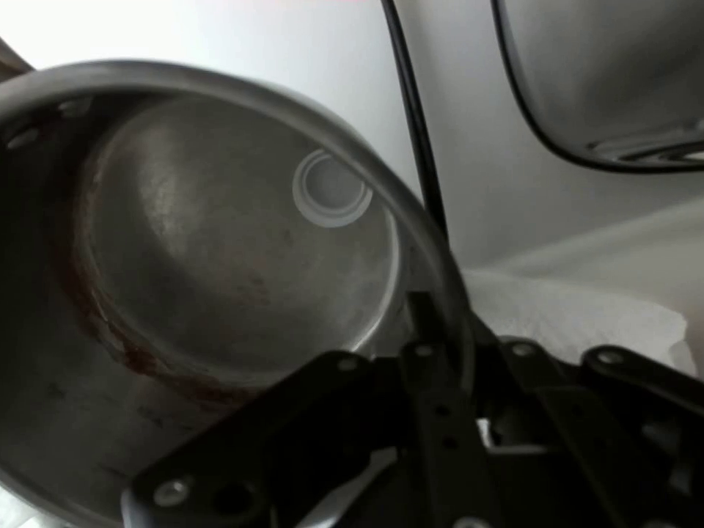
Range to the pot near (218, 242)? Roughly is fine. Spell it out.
nineteen centimetres
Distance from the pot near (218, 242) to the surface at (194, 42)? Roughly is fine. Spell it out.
thirteen centimetres
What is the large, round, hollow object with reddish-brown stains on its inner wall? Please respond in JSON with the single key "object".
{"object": "metal pot"}
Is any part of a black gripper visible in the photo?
Yes, part of a black gripper is visible.
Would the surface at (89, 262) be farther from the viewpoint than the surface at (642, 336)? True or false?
false
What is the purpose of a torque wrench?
A torque wrench is used to tighten a fastener to a specified torque.
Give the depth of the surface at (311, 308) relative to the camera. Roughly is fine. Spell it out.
twenty centimetres
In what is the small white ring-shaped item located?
In the metal pot
